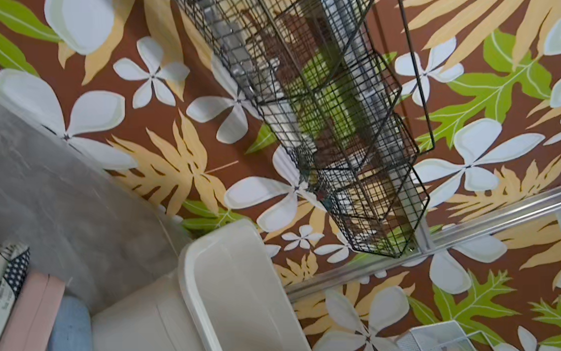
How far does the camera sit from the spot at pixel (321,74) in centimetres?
The depth at the spot at pixel (321,74) is 49.7 centimetres.
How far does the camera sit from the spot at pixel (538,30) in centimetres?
The depth at the spot at pixel (538,30) is 53.6 centimetres.
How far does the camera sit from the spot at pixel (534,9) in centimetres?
The depth at the spot at pixel (534,9) is 51.3 centimetres.
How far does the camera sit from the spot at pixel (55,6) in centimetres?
The depth at the spot at pixel (55,6) is 34.2 centimetres.
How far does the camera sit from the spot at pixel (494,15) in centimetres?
The depth at the spot at pixel (494,15) is 50.3 centimetres.
